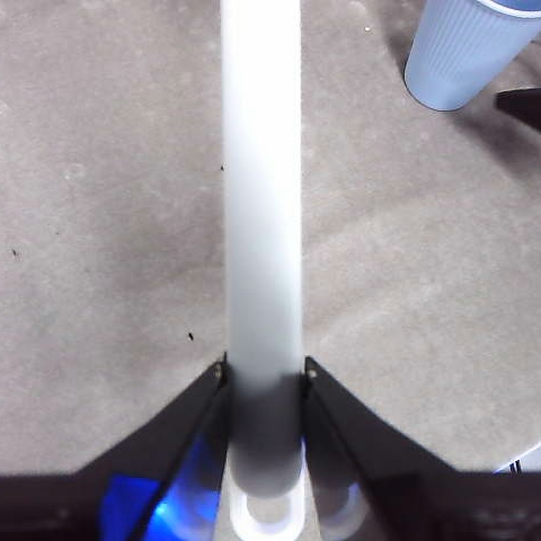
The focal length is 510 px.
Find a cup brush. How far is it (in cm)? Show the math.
Location: (259, 192)
Edges: (225, 270), (301, 270)
Span in pixels = 301 - 225 = 76 px
Actual span ≈ 1.7 cm
Depth = focal length * actual span / span in pixels = 510 * 1.7 / 76 = 11.4 cm
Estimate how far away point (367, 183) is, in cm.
36.6
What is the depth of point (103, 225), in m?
0.336
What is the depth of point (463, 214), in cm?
36.4
